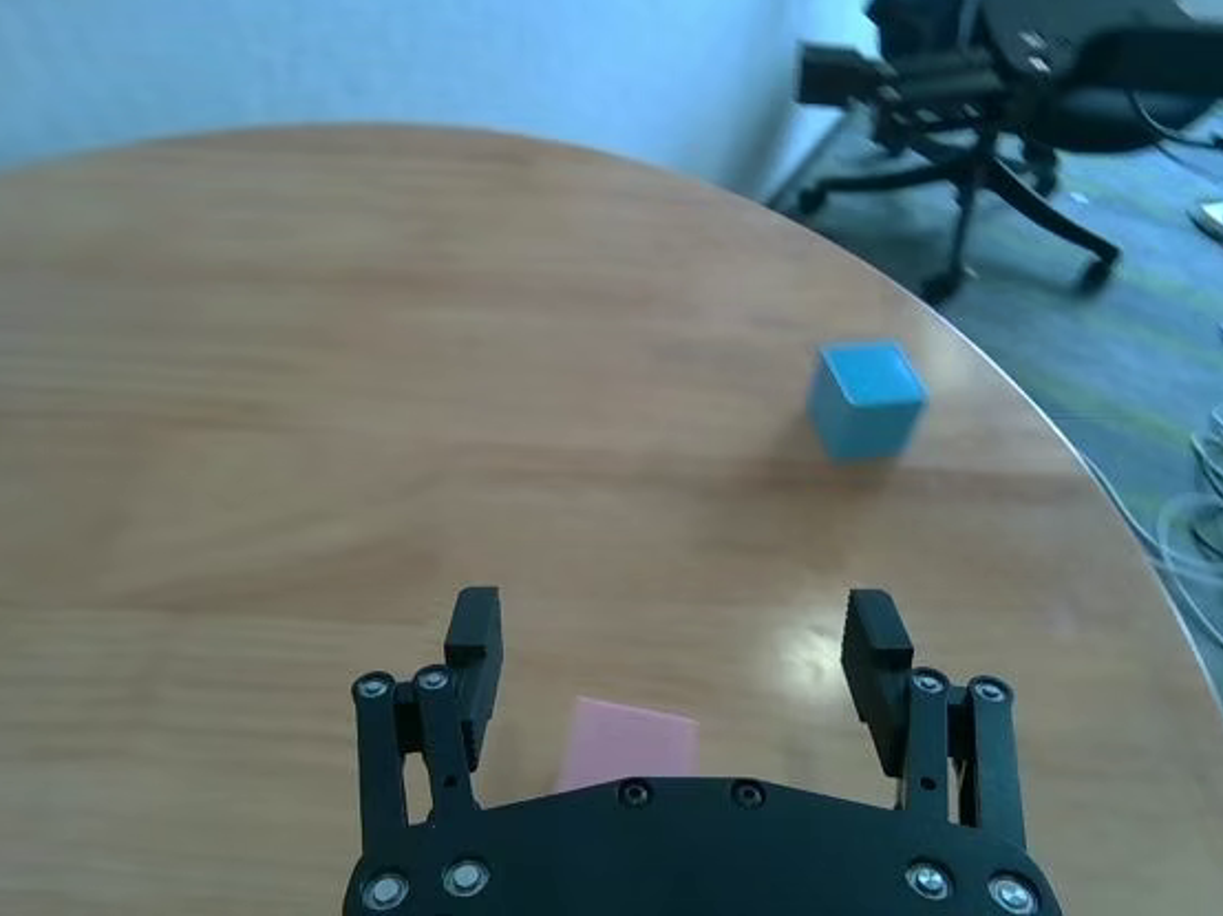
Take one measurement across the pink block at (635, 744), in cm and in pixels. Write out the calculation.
True size ≈ 3.2 cm
Opposite edges: (568, 744), (698, 744)
Size in pixels = 698 − 568 = 130 px
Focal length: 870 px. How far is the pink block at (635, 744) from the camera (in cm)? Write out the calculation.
Distance from the camera = focal length × true size / size in pixels = 870 × 3.2 / 130 = 21.4 cm
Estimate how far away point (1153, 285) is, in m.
1.754
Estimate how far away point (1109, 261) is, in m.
1.725
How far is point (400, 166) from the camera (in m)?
0.447
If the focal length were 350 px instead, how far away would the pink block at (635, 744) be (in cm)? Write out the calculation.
Distance from the camera = focal length × true size / size in pixels = 350 × 3.2 / 130 = 8.6 cm
